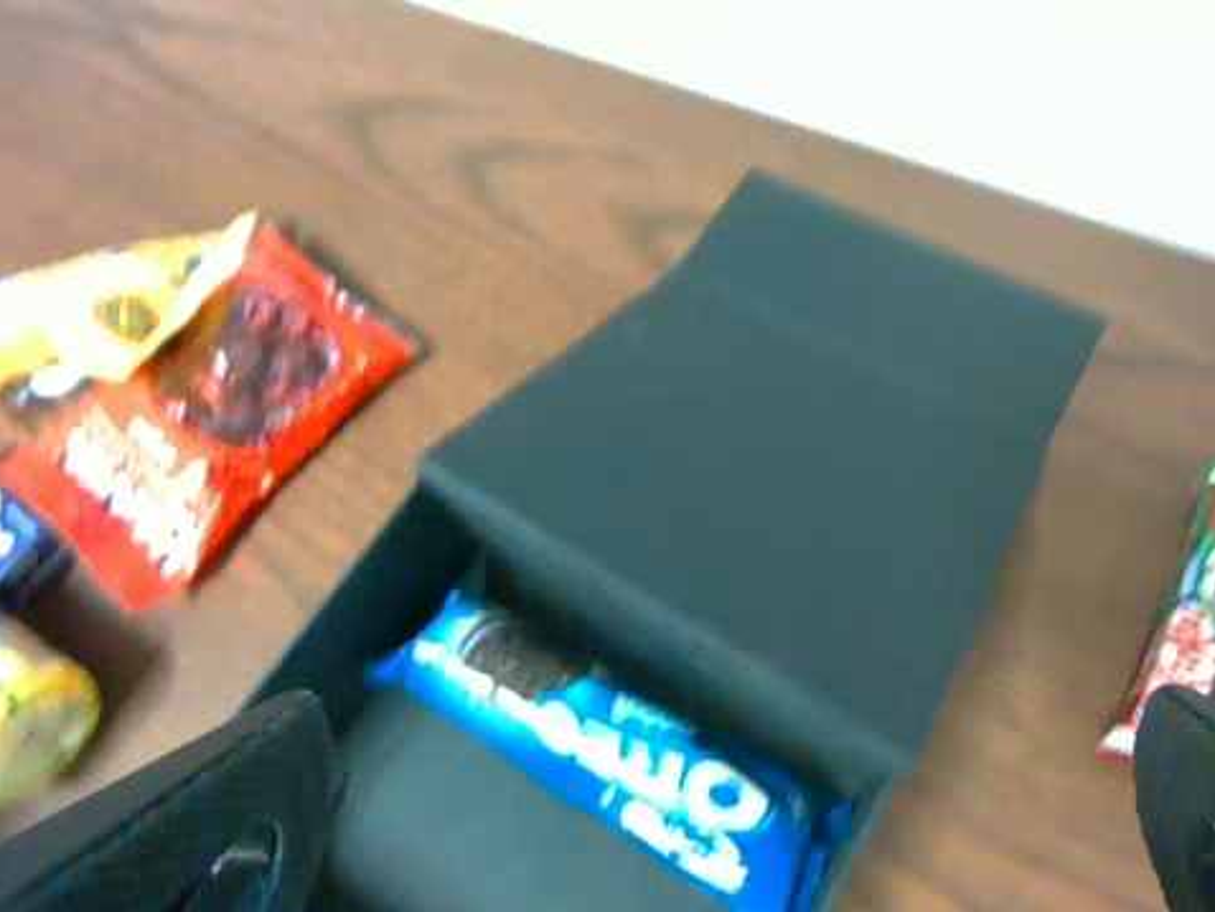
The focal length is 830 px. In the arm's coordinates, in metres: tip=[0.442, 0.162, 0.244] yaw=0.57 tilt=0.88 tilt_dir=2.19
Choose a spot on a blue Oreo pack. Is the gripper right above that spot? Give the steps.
Blue Oreo pack: at (725, 816)
Going straight down, the gripper lands at: (763, 821)
Offset right in the picture: about -0.013 m
Offset up in the picture: about 0.001 m
Picture right, in the arm's axes = (cos(yaw), sin(yaw)) = (cos(0.57), sin(0.57)) = (0.842, 0.540)
Picture up, in the arm's axes = (-sin(yaw), cos(yaw)) = (-0.540, 0.842)
Move = offset right * picture right + offset up * picture up = -0.013 * (0.842, 0.540) + 0.001 * (-0.540, 0.842) = (-0.011, -0.006) m
Goal = tip + move = (0.442, 0.162) + (-0.011, -0.006) = (0.431, 0.156) m
Distance to move = sqrt((-0.011)^2 + (-0.006)^2) = 0.013 m
Lined up (within 0.02 m)? 0.013 < 0.02, so yes
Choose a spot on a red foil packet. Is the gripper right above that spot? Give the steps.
Red foil packet: at (161, 458)
Going straight down, the gripper lands at: (763, 821)
Offset right in the picture: about -0.269 m
Offset up in the picture: about 0.149 m
Picture right, in the arm's axes = (cos(yaw), sin(yaw)) = (cos(0.57), sin(0.57)) = (0.842, 0.540)
Picture up, in the arm's axes = (-sin(yaw), cos(yaw)) = (-0.540, 0.842)
Move = offset right * picture right + offset up * picture up = -0.269 * (0.842, 0.540) + 0.149 * (-0.540, 0.842) = (-0.307, -0.020) m
Goal = tip + move = (0.442, 0.162) + (-0.307, -0.020) = (0.135, 0.142) m
Distance to move = sqrt((-0.307)^2 + (-0.020)^2) = 0.308 m
Lined up (within 0.02 m)? 0.308 >= 0.02, so no
